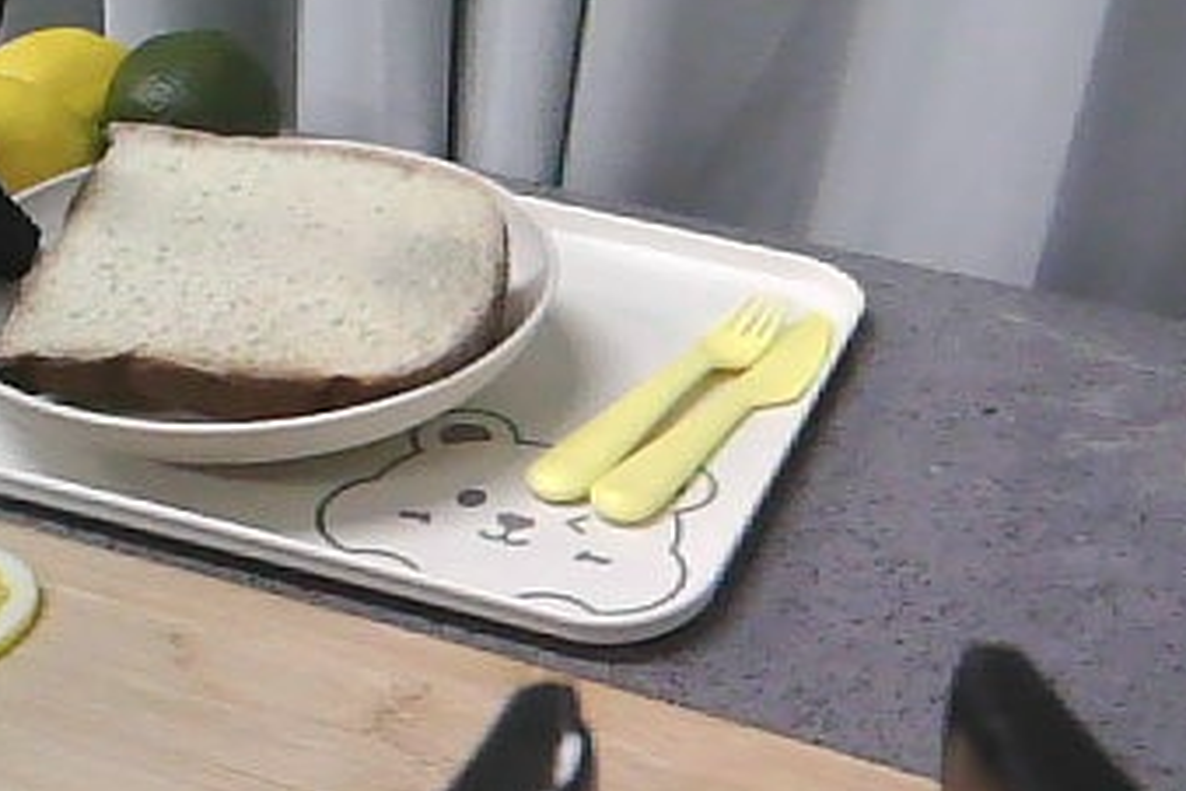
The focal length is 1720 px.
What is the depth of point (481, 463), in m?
0.556
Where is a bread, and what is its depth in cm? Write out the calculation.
Pixel: (239, 278)
Endpoints: (41, 259), (501, 299)
Apparent size = √((501 - 41)² + (299 - 259)²) = 462 px
True size ≈ 14.2 cm
Distance = focal length × true size / apparent size = 1720 × 14.2 / 462 = 52.9 cm
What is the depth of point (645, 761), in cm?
41.7
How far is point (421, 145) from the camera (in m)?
0.792
